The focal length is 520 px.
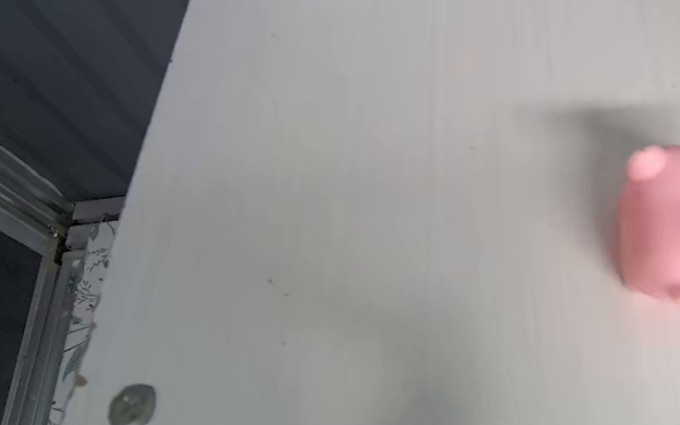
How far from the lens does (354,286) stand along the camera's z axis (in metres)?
0.155

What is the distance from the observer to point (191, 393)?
0.505 ft

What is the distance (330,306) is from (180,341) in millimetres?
42

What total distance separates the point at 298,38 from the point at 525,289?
12.5cm

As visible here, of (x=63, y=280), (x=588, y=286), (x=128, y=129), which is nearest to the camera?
(x=588, y=286)

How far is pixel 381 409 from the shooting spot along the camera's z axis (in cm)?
13.6

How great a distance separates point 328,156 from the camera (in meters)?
0.180

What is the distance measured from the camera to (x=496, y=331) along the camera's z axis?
0.447 ft

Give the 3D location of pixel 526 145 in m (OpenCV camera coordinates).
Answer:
(0.061, -0.021, 0.162)

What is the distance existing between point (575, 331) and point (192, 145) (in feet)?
0.450

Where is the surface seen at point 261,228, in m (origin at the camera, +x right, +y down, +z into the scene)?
(-0.021, 0.005, 0.173)

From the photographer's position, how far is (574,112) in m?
0.163

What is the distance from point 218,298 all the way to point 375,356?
0.163 feet

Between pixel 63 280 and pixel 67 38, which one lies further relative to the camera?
pixel 63 280

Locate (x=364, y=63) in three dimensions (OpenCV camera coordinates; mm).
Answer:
(11, -50, 196)

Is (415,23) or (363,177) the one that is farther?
(415,23)

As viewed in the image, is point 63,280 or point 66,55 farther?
point 63,280

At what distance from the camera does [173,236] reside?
0.180 meters

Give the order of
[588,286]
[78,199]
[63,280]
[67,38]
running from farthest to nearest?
1. [78,199]
2. [63,280]
3. [67,38]
4. [588,286]

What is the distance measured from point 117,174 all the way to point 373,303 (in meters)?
0.567

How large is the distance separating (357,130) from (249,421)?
90 millimetres

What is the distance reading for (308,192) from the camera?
0.574ft

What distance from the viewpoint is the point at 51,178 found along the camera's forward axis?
0.675 metres
